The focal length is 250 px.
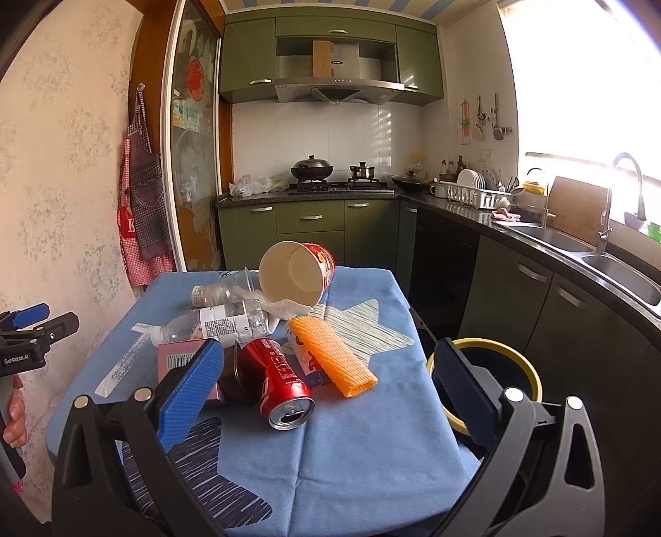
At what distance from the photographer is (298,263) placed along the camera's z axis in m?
0.463

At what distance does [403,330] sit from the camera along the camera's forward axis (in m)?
0.417

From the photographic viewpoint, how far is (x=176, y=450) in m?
0.197

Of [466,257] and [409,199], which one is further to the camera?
[409,199]

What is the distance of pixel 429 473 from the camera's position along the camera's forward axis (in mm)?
182

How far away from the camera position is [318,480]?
18.8 centimetres

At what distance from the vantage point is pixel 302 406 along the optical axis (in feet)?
0.793

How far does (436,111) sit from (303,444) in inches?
91.18

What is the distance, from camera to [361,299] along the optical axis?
514mm

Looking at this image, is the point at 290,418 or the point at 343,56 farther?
the point at 343,56

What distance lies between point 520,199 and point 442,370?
4.985 ft

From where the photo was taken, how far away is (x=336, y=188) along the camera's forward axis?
69.04 inches

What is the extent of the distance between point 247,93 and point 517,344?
2203mm

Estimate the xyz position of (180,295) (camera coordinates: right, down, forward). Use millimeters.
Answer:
(-346, 58, 527)

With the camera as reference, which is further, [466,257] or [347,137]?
[347,137]

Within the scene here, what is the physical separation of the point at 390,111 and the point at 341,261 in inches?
56.08

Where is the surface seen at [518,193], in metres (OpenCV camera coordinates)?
(1.101, -0.443, 1.115)
